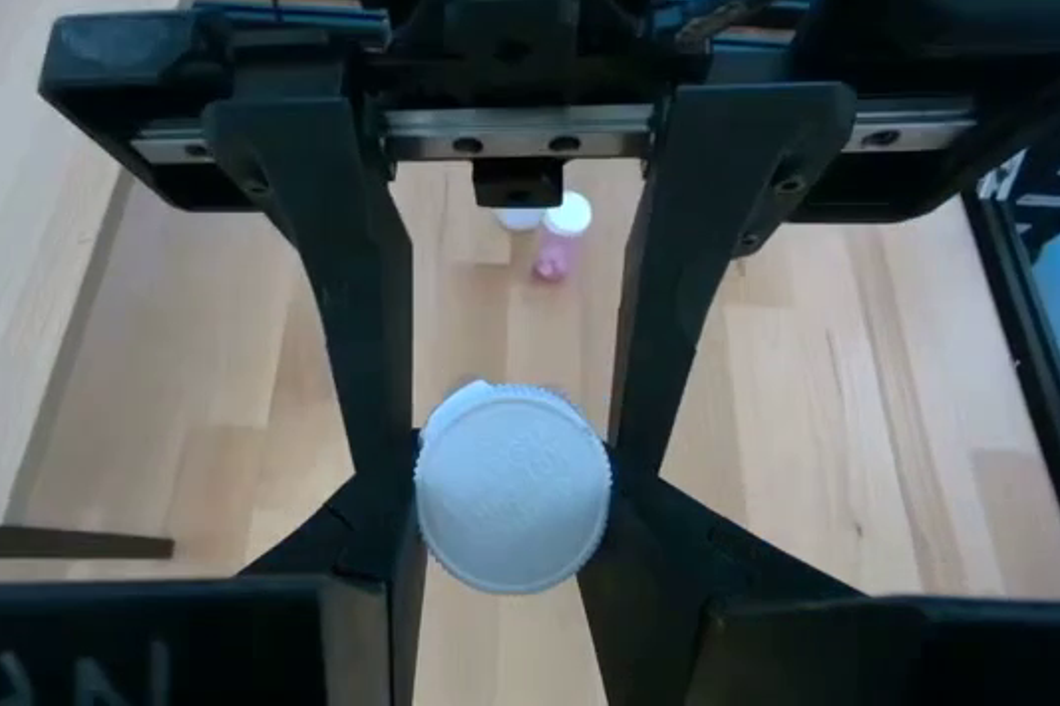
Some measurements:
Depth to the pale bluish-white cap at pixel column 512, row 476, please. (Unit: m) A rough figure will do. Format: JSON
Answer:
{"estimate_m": 0.09}
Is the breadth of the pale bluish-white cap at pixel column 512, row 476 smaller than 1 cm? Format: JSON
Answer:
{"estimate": false}
